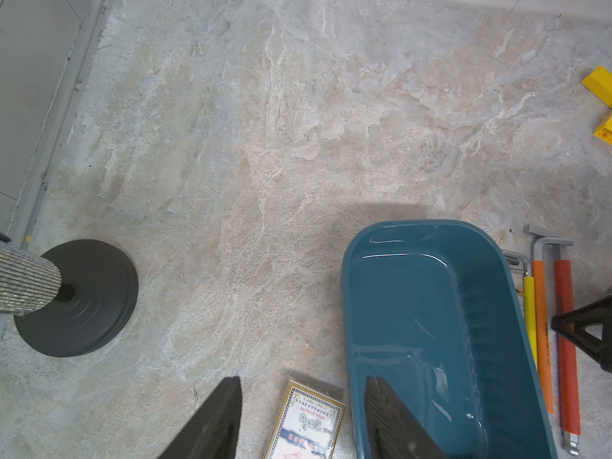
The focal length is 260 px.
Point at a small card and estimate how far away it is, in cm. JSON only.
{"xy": [311, 415], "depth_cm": 23.9}
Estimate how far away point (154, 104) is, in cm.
33.9
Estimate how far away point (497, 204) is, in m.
0.33
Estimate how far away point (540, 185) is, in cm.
33.8
